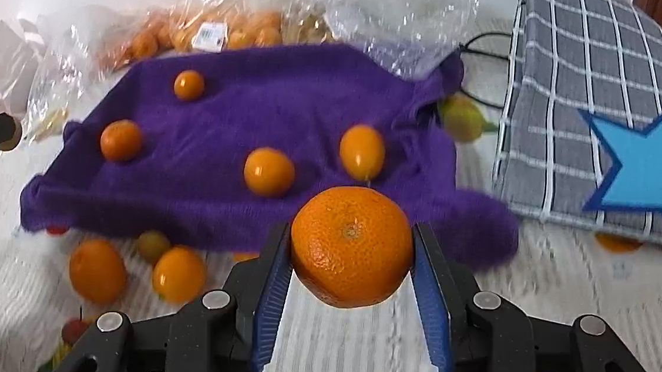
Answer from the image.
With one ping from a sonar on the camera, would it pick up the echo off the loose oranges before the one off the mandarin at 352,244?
no
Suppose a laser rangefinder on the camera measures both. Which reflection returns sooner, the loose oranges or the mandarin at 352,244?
the mandarin
